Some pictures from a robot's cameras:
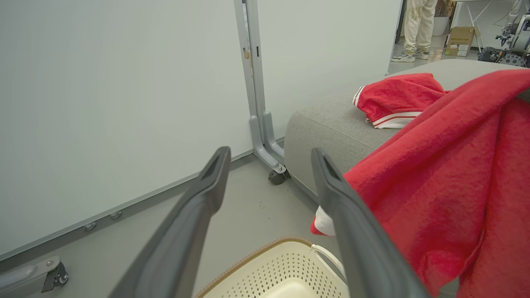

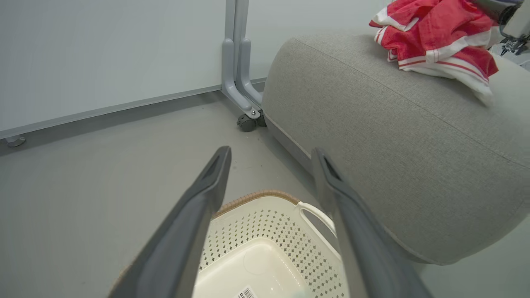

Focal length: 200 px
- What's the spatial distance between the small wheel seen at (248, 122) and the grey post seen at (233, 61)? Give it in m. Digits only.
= 0.23
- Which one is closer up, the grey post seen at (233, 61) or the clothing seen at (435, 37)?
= clothing
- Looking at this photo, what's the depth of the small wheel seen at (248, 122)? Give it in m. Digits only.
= 0.66
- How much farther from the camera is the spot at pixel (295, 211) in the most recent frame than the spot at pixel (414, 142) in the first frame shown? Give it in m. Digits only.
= 0.21
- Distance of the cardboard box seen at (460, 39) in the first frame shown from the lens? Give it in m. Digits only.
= 2.71
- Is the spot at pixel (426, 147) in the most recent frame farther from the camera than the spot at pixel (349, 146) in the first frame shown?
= No.
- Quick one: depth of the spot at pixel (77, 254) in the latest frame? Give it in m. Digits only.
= 0.36
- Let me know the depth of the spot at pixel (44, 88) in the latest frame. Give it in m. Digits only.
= 0.43
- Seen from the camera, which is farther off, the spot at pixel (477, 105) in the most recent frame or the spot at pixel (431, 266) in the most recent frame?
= spot at pixel (431, 266) in the most recent frame
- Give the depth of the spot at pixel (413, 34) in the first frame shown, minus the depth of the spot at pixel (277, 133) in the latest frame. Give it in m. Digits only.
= 1.55
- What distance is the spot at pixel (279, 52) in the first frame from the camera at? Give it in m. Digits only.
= 0.81
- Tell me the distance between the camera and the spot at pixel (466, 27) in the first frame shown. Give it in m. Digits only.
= 2.64
